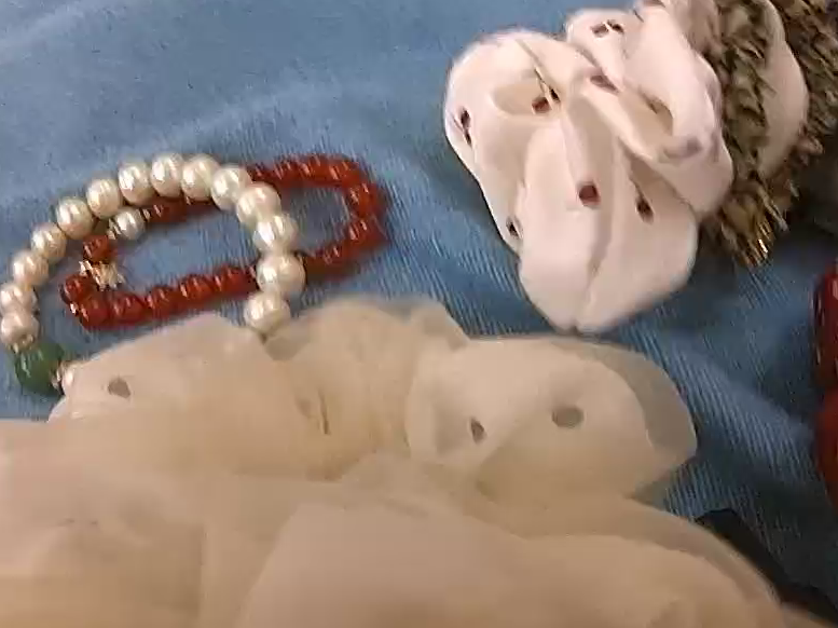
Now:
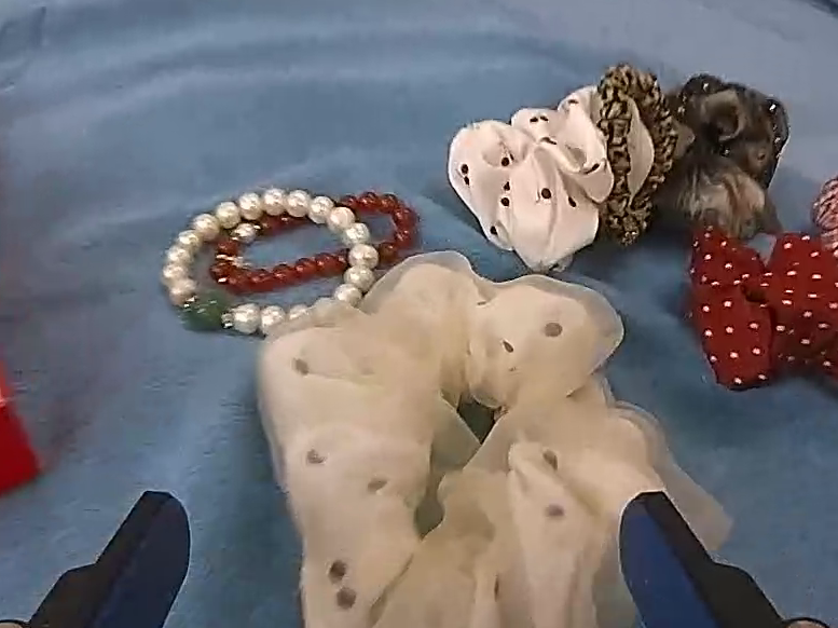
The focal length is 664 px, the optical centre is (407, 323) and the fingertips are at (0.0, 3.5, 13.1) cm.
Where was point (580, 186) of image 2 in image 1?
[663, 178]
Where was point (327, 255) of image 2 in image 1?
[231, 267]
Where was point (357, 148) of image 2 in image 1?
[319, 78]
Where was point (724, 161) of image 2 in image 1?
out of view
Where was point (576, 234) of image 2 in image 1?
[649, 271]
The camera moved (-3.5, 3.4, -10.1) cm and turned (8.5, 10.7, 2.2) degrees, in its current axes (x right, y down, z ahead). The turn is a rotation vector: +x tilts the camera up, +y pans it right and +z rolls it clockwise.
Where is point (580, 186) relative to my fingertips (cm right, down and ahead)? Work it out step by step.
Same point in image 1: (663, 178)
Lens distortion: noticeable, but triangulation still works here
Without the rotation = (663, 178) rotated by (-8.5, -10.7, -2.2) degrees = (521, 277)
Parallax in y = 277 - 186 = 91 px
Pixels from centre = 277 - 323 = -46 px
Depth = (focal length * move down - pixels from centre * move ahead) / parallax = (664 * 3.4 - (-46) * (-10.1)) / 91 = (2257.6 - 464.6) / 91 = 1793 / 91 = 19.7 cm
Right of the camera: about 5.4 cm
Down from the camera: about -4.3 cm
Offset = (right, down, depth) - fingertips = (5.4, -4.3, 19.7) - (0.0, 3.5, 13.1) = (5.4, -7.8, 6.6) cm
Would the fingertips close on that exact spot? no
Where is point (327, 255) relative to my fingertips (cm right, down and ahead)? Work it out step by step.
Same point in image 1: (231, 267)
Lens distortion: small
Without the rotation = (231, 267) rotated by (-8.5, -10.7, -2.2) degrees = (89, 375)
Parallax in x = 89 - 327 = -238 px
Pixels from centre = 89 - 407 = -318 px
Depth = (focal length * move right - pixels from centre * move ahead) / parallax = (664 * (-3.5) - (-318) * (-10.1)) / (-238) = (-2324 - 3211.8) / (-238) = -5535.8 / (-238) = 23.3 cm
Right of the camera = (x - centre x) * depth / focal length = (327 - 407) * 23.3 / 664 = -2.8 cm
Down from the camera = (y - centre y) * depth / focal length = (255 - 323) * 23.3 / 664 = -2.4 cm
Offset = (right, down, depth) - fingertips = (-2.8, -2.4, 23.3) - (0.0, 3.5, 13.1) = (-2.8, -5.9, 10.2) cm
Would the fingertips close on that exact spot? no
